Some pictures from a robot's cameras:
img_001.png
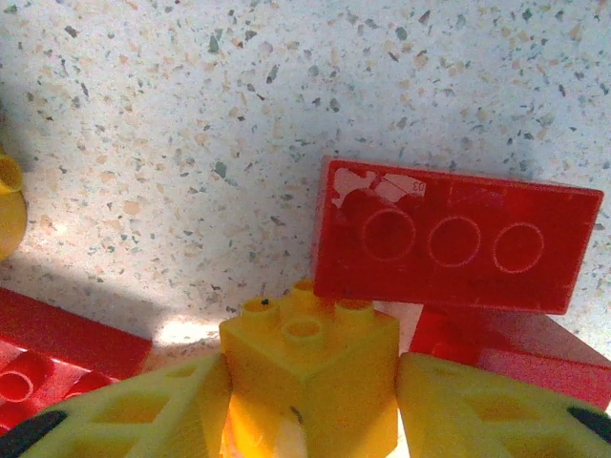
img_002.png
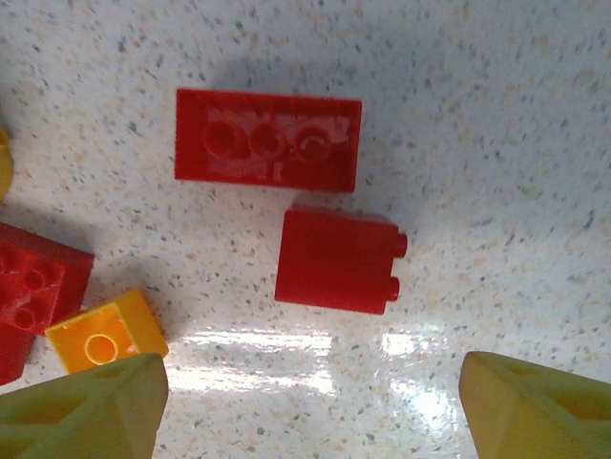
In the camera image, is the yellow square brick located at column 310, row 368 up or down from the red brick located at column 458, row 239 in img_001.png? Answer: down
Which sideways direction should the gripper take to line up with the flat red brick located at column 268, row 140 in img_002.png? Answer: left
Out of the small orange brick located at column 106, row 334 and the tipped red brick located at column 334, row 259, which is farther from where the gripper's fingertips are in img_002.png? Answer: the small orange brick
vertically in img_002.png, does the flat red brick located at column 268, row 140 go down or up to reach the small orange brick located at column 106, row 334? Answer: down
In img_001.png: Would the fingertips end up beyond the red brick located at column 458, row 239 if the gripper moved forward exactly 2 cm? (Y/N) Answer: Y
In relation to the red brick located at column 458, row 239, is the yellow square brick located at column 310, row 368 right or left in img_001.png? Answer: left
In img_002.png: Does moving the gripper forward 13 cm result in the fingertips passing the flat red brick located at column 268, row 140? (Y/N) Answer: Y
